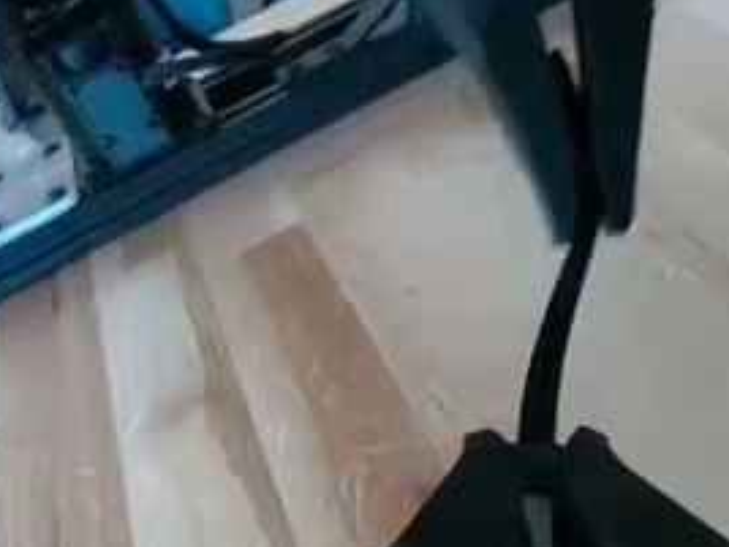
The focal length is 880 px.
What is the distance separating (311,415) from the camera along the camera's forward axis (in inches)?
10.49

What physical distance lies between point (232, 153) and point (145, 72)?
1.91 inches

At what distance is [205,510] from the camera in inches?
10.02

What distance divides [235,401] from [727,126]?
0.188m

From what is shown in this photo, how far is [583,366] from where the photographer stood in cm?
23.8

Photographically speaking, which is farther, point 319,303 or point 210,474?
point 319,303

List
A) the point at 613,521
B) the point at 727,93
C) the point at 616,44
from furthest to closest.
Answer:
the point at 727,93
the point at 616,44
the point at 613,521

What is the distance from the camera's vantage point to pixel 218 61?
0.416 meters

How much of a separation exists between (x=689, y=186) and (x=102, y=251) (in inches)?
9.75

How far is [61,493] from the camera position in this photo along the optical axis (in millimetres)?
285

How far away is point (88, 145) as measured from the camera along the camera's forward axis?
0.385m

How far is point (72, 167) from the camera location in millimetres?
409

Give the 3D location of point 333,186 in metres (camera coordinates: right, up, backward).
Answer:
(-0.012, 0.035, -0.361)

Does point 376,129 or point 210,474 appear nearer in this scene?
point 210,474

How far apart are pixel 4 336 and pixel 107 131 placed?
0.094 m

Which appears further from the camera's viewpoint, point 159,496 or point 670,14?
point 670,14

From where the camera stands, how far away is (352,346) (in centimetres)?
28.3

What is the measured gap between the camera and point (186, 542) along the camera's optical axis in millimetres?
248

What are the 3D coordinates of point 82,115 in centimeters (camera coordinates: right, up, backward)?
(-11.4, 6.4, -37.7)

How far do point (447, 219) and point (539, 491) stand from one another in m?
0.233

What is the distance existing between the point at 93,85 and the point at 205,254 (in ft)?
0.272

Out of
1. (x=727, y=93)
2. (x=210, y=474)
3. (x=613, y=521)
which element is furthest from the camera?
(x=727, y=93)

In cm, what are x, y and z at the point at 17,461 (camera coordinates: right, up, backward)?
(-11.7, -6.4, -30.7)
